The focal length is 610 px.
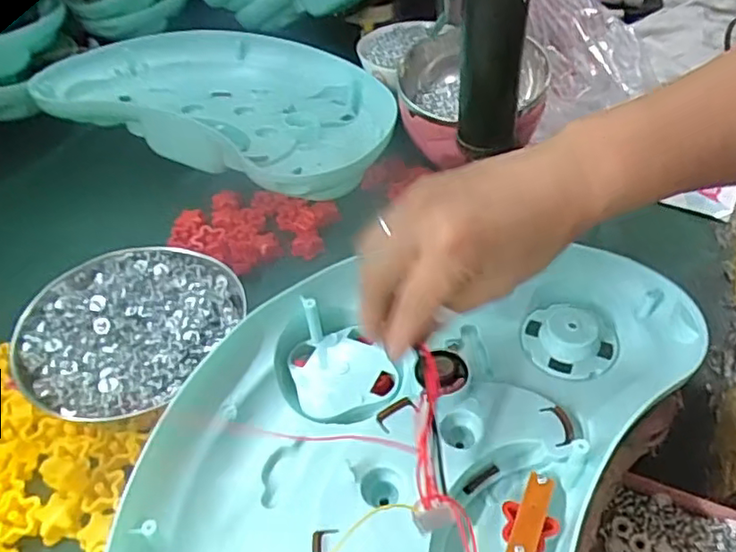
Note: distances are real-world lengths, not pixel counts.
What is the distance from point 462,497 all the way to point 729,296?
25.5 cm

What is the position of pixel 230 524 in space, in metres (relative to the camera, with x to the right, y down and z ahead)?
(-0.064, 0.116, 0.285)

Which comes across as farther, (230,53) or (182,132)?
(230,53)

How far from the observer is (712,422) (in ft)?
1.183

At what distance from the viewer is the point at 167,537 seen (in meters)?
0.272

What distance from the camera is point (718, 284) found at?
0.437 m

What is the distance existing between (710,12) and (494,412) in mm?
571

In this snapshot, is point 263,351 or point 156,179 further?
point 156,179

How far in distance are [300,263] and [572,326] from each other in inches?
8.34

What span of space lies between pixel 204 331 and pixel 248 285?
9.4cm

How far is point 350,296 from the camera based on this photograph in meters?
0.368

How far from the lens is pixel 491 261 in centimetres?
27.6

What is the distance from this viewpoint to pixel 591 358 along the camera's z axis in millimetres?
343

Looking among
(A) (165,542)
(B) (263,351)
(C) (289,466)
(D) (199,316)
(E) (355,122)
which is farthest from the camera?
(E) (355,122)

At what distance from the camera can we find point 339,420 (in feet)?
1.077

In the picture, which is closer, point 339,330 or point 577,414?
point 577,414

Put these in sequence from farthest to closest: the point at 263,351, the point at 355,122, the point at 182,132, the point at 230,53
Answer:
1. the point at 230,53
2. the point at 355,122
3. the point at 182,132
4. the point at 263,351

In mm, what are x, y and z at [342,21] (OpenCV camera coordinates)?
(-32, -315, 763)

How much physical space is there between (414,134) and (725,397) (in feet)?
0.970

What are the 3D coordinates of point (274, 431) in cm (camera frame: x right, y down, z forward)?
(-4.9, 8.2, 32.3)

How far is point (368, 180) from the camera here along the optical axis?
0.521 m

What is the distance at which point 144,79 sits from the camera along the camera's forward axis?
24.73 inches
